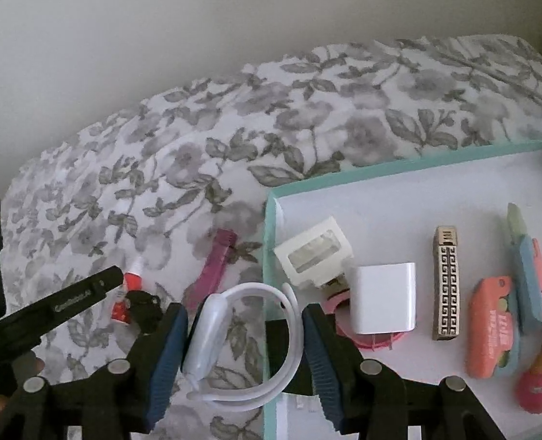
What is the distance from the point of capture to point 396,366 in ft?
0.589

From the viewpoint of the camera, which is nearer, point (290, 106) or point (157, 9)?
point (290, 106)

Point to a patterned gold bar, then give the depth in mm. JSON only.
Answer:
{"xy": [447, 283], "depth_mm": 177}

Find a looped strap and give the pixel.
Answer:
(231, 341)

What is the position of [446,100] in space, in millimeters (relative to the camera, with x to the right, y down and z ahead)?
(201, -134, 276)

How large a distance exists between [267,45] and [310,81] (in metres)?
0.143

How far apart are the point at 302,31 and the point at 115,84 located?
0.374m

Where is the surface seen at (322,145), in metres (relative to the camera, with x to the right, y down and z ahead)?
(0.053, -0.076, 0.297)

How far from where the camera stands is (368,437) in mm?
49

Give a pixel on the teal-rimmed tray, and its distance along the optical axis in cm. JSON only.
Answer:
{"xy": [270, 259], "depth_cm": 22.9}

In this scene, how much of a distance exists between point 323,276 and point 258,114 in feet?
0.767

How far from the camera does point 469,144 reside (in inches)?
9.52

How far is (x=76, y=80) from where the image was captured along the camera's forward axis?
47.9 cm

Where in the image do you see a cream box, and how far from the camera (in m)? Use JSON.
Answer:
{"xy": [313, 257], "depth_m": 0.215}

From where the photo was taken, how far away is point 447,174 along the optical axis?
0.230 meters

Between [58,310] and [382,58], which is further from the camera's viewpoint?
[382,58]

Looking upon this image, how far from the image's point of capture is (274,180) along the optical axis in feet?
0.972

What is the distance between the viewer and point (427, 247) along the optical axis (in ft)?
0.699

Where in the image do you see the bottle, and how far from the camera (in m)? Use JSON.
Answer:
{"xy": [119, 307], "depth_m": 0.263}

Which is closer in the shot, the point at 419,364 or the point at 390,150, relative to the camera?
the point at 419,364

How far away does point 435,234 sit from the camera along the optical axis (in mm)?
206

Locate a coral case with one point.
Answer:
[492, 339]

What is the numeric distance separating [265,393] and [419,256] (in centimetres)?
16.3
